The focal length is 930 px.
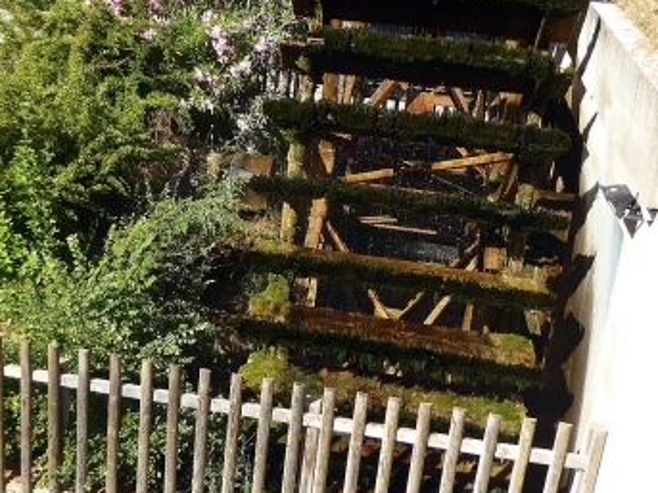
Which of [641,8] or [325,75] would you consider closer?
[641,8]

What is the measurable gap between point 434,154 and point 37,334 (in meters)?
4.91

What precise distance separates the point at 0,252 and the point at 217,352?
1.35 metres

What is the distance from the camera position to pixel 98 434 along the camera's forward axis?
174 inches

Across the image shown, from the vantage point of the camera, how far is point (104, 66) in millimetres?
7345

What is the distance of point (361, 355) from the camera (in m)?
5.31

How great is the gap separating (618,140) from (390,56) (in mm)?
1525

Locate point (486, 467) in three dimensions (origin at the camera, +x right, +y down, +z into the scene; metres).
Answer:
(0.62, 0.88, 3.92)

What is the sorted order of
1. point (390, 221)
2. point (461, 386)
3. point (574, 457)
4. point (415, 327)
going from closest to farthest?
point (574, 457) < point (415, 327) < point (461, 386) < point (390, 221)

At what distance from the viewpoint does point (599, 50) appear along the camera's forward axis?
5671mm

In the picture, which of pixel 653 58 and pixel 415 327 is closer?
pixel 653 58

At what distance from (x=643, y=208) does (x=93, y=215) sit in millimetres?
3454

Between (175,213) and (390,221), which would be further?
(390,221)

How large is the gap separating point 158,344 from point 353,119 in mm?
1872

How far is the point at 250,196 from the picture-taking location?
718 centimetres

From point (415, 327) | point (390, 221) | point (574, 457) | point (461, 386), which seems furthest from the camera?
point (390, 221)

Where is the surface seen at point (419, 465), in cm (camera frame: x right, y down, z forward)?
(36, 89, 398)

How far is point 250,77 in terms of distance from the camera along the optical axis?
8464 mm

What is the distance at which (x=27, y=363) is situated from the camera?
3.94 metres

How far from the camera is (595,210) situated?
5356mm

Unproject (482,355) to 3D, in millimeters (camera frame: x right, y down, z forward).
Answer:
(823, 586, 5236)

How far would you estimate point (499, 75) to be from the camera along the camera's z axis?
18.8 ft

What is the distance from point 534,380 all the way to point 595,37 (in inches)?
86.3
